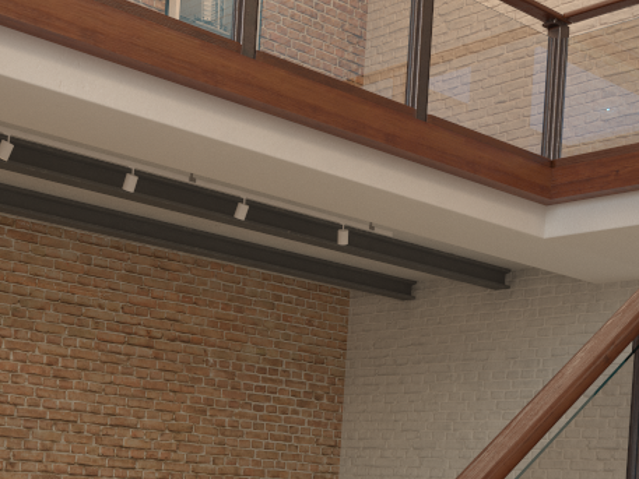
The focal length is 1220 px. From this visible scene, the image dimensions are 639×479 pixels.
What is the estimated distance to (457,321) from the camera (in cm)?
963

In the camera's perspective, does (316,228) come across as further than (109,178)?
Yes

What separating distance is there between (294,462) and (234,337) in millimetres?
1186

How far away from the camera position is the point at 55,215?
25.1 ft

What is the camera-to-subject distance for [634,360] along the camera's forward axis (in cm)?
339

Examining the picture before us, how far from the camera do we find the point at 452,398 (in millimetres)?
9516

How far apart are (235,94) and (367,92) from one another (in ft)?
2.94

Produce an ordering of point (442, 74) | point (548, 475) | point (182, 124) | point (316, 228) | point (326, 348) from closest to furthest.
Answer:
point (548, 475) < point (182, 124) < point (442, 74) < point (316, 228) < point (326, 348)

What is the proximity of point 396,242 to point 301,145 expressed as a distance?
248cm

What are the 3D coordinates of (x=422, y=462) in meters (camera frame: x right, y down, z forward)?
(0.83, 1.73, 9.58)

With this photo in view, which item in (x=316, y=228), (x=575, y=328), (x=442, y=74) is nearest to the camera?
(x=442, y=74)

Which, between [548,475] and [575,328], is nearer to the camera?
[548,475]

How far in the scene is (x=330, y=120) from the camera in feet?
20.2

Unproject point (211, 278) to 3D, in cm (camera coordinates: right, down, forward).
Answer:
(-82, 29, 944)

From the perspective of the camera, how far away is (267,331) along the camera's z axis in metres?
9.79

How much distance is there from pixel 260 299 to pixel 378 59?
3.55m

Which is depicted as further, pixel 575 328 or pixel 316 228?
pixel 575 328

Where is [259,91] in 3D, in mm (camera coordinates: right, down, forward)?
(-282, -654, 5844)

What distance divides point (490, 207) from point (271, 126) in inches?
65.8

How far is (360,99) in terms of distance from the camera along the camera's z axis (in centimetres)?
632

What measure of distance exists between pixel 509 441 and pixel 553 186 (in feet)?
15.0

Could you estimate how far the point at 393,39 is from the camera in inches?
262

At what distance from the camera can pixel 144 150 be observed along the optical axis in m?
5.96
